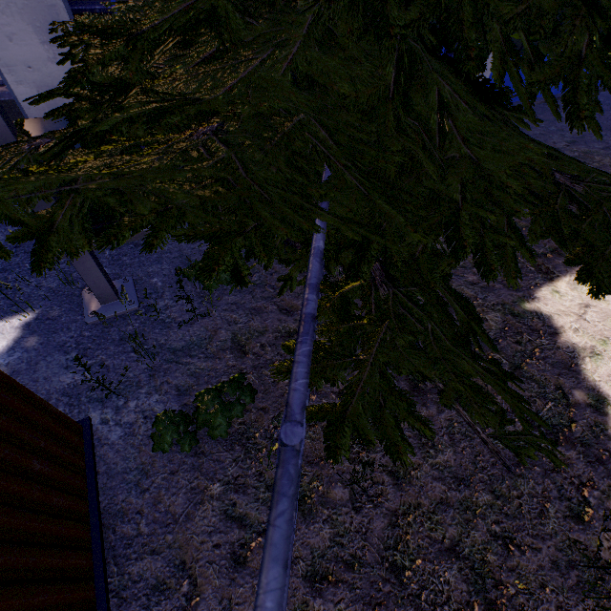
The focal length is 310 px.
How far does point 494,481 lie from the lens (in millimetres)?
2461

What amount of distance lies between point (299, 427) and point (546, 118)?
35.5 feet

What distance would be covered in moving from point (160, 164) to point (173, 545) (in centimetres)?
247

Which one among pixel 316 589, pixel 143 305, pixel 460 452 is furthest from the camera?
pixel 143 305

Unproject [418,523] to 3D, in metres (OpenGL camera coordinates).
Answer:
(0.84, -1.62, -2.26)

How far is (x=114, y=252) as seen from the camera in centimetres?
392

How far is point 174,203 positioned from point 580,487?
351 cm

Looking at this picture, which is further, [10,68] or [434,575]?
[10,68]

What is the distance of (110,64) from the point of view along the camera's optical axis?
173 cm

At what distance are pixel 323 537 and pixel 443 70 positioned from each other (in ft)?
11.4

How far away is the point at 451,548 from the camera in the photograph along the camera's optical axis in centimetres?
217

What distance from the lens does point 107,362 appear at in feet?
9.75

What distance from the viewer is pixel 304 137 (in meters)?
1.18

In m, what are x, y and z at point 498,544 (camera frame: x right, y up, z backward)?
(1.39, -1.72, -2.20)

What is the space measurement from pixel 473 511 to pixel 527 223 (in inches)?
176

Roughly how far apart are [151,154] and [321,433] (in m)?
2.40

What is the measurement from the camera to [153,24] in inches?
68.7

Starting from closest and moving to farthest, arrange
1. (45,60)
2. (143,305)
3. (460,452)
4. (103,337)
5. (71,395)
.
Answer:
(460,452)
(71,395)
(103,337)
(143,305)
(45,60)

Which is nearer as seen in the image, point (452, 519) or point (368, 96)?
point (368, 96)

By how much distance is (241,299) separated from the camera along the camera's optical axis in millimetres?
3535

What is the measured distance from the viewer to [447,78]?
6.90 feet

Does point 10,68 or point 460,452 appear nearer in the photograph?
point 460,452

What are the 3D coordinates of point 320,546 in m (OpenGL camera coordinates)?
(0.10, -1.70, -2.15)
